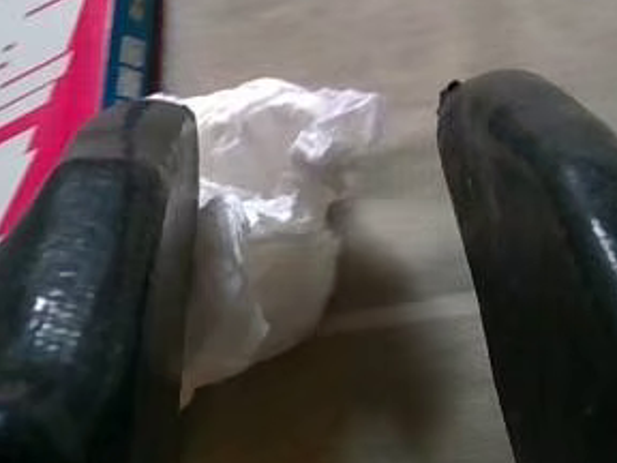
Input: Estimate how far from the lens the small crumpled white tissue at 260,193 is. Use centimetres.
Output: Roughly 11.8 centimetres from the viewpoint.
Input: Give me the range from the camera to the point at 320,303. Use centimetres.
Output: Somewhere near 11.8 centimetres.
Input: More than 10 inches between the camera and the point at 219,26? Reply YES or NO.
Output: NO
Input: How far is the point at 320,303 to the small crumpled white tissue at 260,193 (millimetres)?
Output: Straight line: 17 millimetres.
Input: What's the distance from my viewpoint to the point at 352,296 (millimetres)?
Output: The depth is 118 millimetres.
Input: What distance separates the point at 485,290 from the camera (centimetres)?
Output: Somewhere near 11.0 centimetres.
